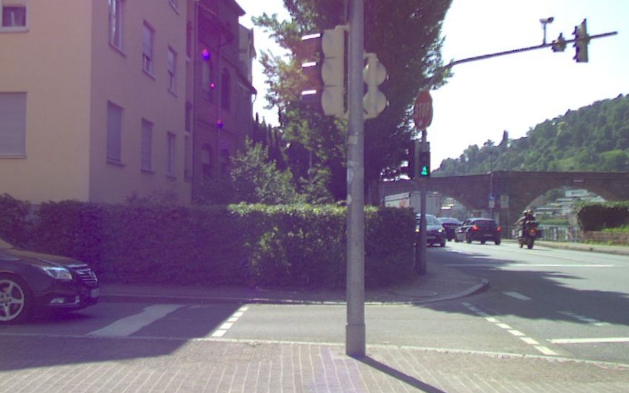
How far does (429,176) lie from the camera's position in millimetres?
16259

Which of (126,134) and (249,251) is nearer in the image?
(249,251)

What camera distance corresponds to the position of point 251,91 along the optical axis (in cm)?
3660

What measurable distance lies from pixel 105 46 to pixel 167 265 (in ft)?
19.1

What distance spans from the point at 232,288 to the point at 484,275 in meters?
7.11

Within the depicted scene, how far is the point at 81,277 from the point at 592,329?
6.81m

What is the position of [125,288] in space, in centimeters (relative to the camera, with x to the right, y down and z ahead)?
(-365, 173, 1389)

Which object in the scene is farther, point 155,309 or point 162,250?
point 162,250

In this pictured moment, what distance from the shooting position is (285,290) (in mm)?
14299

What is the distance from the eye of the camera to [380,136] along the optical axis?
1889 cm

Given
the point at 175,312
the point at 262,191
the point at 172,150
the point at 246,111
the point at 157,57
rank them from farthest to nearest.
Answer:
the point at 246,111 → the point at 172,150 → the point at 157,57 → the point at 262,191 → the point at 175,312

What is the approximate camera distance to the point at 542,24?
16.9 meters

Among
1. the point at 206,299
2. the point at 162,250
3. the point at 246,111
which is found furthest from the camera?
the point at 246,111

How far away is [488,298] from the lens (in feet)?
46.7

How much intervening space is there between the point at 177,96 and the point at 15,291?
16525 mm

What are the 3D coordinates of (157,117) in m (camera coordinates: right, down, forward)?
(-4.85, -2.36, 22.24)

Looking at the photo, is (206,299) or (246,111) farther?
(246,111)

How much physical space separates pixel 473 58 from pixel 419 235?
3.99 m

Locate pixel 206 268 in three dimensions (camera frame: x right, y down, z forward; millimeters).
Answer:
(-2128, 1364, 14275)

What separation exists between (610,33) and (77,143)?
38.9ft

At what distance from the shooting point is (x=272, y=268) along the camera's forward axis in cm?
1437

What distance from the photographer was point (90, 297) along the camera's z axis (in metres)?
9.88

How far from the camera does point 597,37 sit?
16869mm
